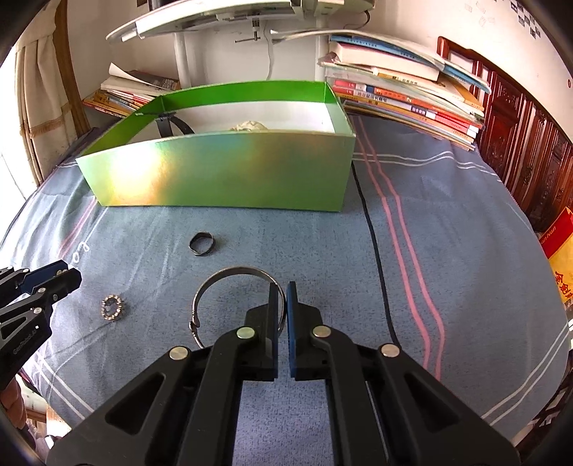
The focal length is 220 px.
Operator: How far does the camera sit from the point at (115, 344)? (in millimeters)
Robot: ~110 mm
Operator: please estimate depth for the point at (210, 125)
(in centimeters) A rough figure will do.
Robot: ~32 cm
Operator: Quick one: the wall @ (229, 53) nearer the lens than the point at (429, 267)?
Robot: no
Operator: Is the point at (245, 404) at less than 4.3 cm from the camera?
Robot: no
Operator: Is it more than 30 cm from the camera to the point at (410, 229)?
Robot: no
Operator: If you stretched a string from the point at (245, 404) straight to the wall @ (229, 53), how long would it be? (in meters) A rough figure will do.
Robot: ~0.68 m
